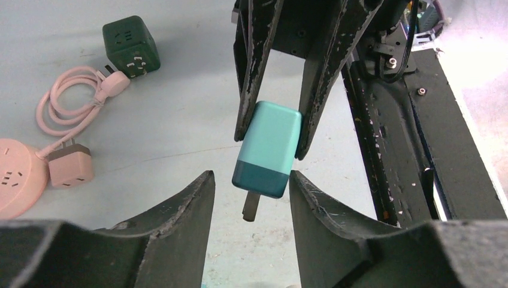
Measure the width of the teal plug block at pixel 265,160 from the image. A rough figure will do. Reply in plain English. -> My estimate is 25 millimetres.
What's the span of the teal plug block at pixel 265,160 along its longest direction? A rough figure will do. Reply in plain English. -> It's about 43 millimetres long.
